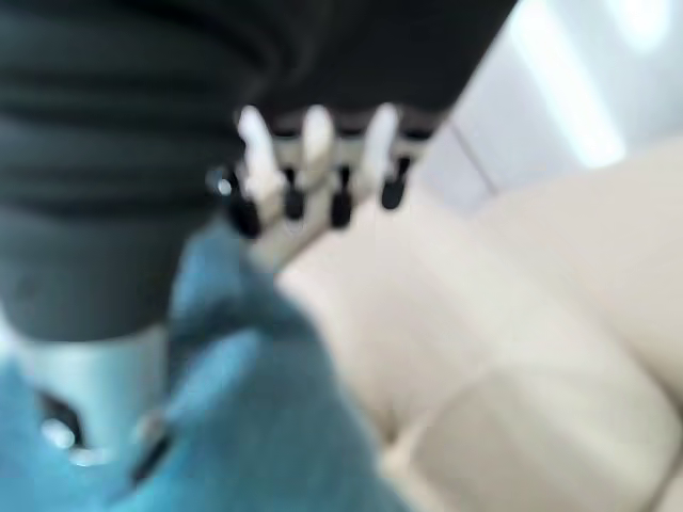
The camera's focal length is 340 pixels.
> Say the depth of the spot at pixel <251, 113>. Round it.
About 12 centimetres
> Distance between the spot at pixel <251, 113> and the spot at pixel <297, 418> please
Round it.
About 10 centimetres
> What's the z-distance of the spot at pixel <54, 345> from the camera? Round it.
About 6 centimetres
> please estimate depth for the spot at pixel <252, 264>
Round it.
About 10 centimetres
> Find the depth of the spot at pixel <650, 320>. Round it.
About 24 centimetres
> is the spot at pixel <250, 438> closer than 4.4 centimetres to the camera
No
